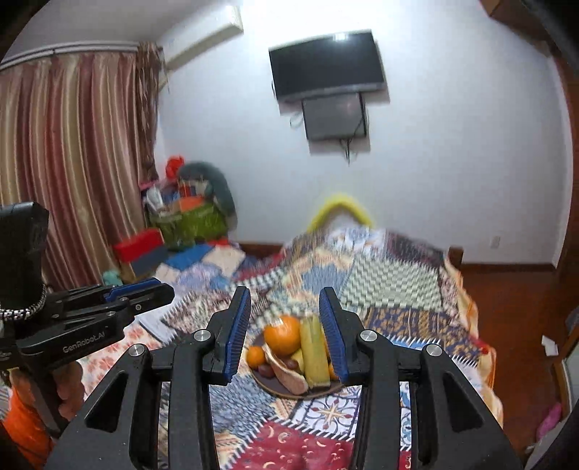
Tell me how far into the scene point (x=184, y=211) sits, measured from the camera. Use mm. ~1530 millimetres
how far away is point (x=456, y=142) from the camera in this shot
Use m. ~0.992 metres
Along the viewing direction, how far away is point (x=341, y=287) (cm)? ~54.5 centimetres
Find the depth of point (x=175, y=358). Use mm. ~63 millimetres
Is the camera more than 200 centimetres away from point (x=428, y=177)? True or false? false
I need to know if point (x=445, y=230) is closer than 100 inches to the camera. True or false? true
